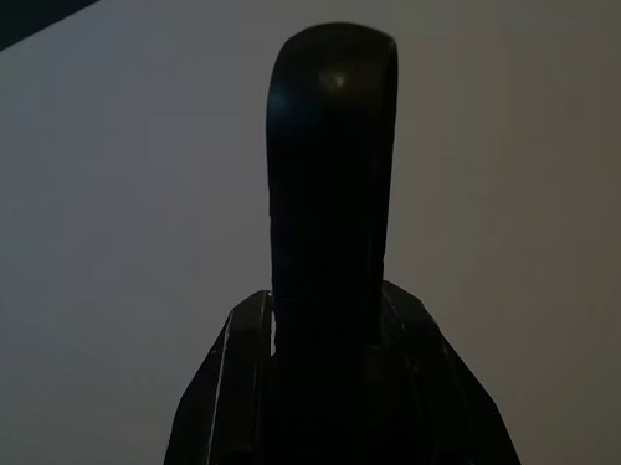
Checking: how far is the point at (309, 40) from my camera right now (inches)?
Roughly 2.6 inches.
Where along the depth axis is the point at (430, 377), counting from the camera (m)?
0.076 metres from the camera.
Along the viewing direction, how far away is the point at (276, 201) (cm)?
The depth is 6.7 centimetres.
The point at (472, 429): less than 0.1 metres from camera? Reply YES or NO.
YES
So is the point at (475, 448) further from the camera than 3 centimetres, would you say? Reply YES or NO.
YES
